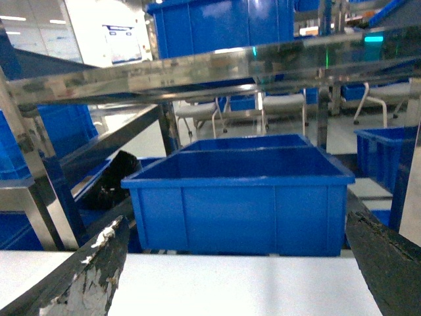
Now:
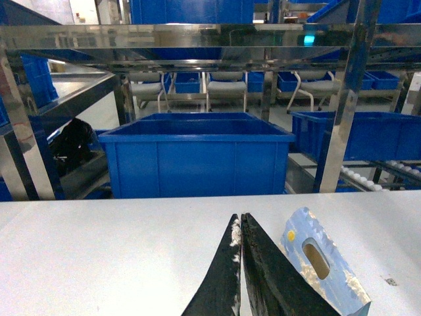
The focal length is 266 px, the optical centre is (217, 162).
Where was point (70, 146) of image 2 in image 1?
[117, 178]
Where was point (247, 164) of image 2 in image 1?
[290, 211]
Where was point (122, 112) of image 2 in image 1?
[167, 140]
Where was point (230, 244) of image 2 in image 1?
on the gripper
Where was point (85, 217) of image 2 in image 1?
hidden
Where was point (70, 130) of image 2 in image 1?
[117, 162]
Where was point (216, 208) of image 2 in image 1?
[249, 273]
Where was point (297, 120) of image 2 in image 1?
[362, 140]
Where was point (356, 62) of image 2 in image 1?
out of view
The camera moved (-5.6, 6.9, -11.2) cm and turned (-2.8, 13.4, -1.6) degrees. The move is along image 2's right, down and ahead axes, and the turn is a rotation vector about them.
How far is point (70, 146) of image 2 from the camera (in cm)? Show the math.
In image 1: (117, 178)
Lens distortion: small
With the camera's turn undone = (117, 178) rotated by (2.8, -13.4, 1.6) degrees = (38, 162)
Shift in x = 38 - 70 = -32 px
Pixels from centre = 38 - 217 = -179 px
Depth = (focal length * move right - pixels from centre * move ahead) / shift = (266 * (-5.6) - (-179) * (-11.2)) / (-32) = (-1489.6 - 2004.8) / (-32) = -3494.4 / (-32) = 109.2 cm
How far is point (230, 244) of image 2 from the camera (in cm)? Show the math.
In image 1: it moves with the camera, so can't triangulate
Depth ≈ 8.0 cm
